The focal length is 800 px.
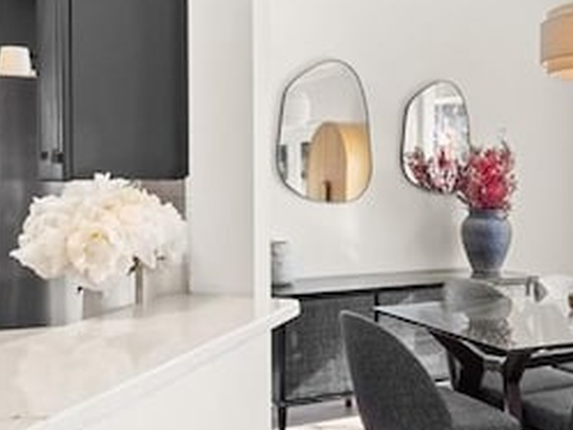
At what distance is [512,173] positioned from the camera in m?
5.31

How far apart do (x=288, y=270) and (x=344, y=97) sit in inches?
45.6

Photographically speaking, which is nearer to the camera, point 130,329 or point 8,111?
point 130,329

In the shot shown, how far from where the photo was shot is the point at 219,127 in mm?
1694

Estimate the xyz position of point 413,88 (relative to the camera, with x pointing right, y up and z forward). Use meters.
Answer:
(0.81, 0.82, 5.11)

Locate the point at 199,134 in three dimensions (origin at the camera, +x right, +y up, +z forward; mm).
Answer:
(-190, 176, 1721)

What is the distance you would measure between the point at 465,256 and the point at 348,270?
779mm

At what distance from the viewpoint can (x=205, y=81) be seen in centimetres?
170

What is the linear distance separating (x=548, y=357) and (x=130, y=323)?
2.02m

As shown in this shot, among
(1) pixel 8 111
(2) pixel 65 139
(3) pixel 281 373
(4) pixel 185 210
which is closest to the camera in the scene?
(2) pixel 65 139

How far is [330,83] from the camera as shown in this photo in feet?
15.7

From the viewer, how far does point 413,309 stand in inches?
134

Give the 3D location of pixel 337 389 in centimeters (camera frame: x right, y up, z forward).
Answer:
(26, -90, 425)

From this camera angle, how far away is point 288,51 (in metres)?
4.66

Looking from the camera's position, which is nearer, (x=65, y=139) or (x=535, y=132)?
(x=65, y=139)

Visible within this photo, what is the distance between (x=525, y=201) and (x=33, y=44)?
352 cm

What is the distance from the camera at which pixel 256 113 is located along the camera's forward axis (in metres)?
1.67

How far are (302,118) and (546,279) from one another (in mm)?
1623

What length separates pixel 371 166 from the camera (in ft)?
16.2

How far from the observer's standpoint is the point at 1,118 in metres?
3.13

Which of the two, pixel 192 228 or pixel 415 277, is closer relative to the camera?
pixel 192 228

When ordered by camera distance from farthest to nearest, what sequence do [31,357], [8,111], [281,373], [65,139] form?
[281,373] > [8,111] > [65,139] > [31,357]

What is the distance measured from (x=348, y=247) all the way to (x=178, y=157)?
320cm
